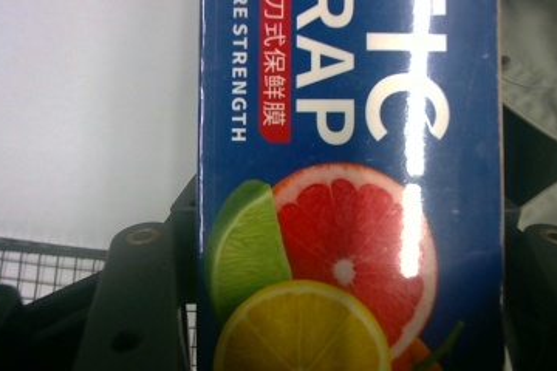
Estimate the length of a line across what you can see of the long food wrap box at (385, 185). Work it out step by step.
True size ≈ 4.9 cm
Endpoints: (198, 185), (500, 185)
Apparent size = 500 − 198 = 302 px
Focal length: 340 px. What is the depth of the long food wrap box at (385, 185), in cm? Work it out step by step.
Distance = focal length × true size / apparent size = 340 × 4.9 / 302 = 5.5 cm
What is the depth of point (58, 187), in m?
0.25
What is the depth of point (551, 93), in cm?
29.1
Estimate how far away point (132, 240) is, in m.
0.07
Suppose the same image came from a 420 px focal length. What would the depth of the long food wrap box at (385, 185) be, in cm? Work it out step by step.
Distance = focal length × true size / apparent size = 420 × 4.9 / 302 = 6.8 cm
